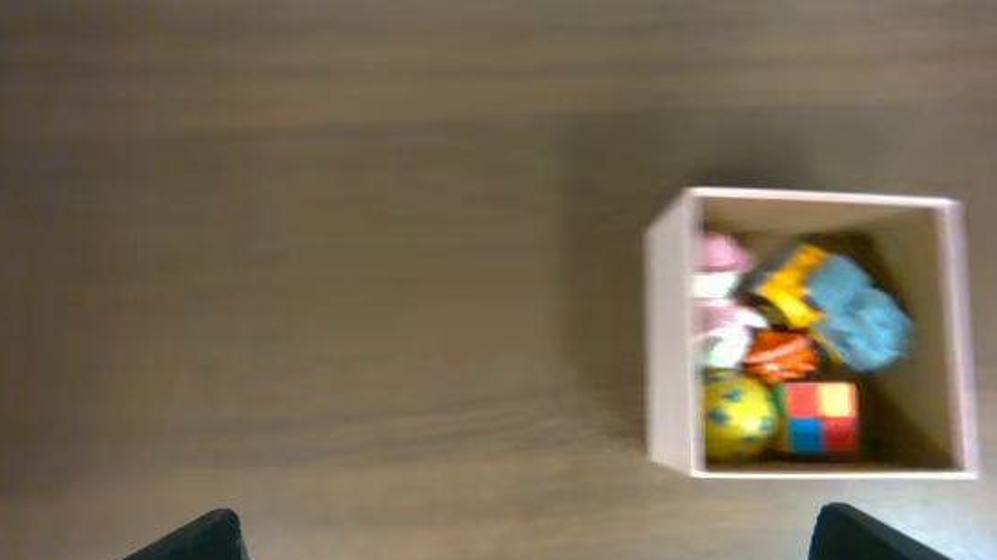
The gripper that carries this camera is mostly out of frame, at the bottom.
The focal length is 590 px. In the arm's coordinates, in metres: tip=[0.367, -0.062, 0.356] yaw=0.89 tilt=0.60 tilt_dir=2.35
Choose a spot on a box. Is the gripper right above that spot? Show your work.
Box: pixel (917, 398)
Where the gripper would land: (497, 438)
Offset right in the picture ≈ 0.305 m
Offset up in the picture ≈ 0.033 m
Picture right, in the arm's axes = (cos(yaw), sin(yaw)) = (cos(0.89), sin(0.89)) = (0.629, 0.777)
Picture up, in the arm's axes = (-sin(yaw), cos(yaw)) = (-0.777, 0.629)
Move = offset right × picture right + offset up × picture up = 0.305 × (0.629, 0.777) + 0.033 × (-0.777, 0.629) = (0.166, 0.258) m
New position = tip + move = (0.367, -0.062) + (0.166, 0.258) = (0.533, 0.196) m
Length of the move = √(0.166² + 0.258²) = 0.307 m
Lined up (within 0.02 m)? 0.307 ≥ 0.02, so no
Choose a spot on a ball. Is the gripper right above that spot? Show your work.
Ball: pixel (739, 398)
Where the gripper would land: (497, 438)
Offset right in the picture ≈ 0.168 m
Offset up in the picture ≈ 0.031 m
Picture right, in the arm's axes = (cos(yaw), sin(yaw)) = (cos(0.89), sin(0.89)) = (0.629, 0.777)
Picture up, in the arm's axes = (-sin(yaw), cos(yaw)) = (-0.777, 0.629)
Move = offset right × picture right + offset up × picture up = 0.168 × (0.629, 0.777) + 0.031 × (-0.777, 0.629) = (0.082, 0.150) m
New position = tip + move = (0.367, -0.062) + (0.082, 0.150) = (0.449, 0.088) m
Length of the move = √(0.082² + 0.150²) = 0.171 m
Lined up (within 0.02 m)? 0.171 ≥ 0.02, so no
